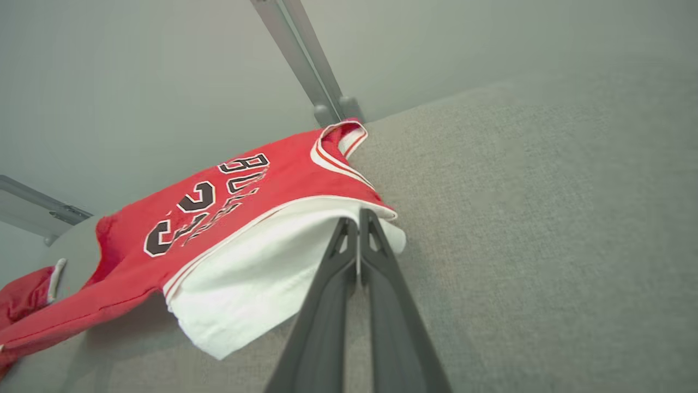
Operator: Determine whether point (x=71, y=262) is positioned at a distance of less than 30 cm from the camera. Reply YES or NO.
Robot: NO.
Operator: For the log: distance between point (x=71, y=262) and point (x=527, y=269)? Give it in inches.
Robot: roughly 25.6 in
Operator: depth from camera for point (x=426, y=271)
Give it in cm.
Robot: It's about 22.2 cm away.
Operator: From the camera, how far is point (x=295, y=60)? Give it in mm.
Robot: About 548 mm from the camera.
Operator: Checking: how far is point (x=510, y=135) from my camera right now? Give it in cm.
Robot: It's roughly 27.2 cm from the lens.
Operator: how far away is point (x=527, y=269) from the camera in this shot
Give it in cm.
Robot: Approximately 19.8 cm.
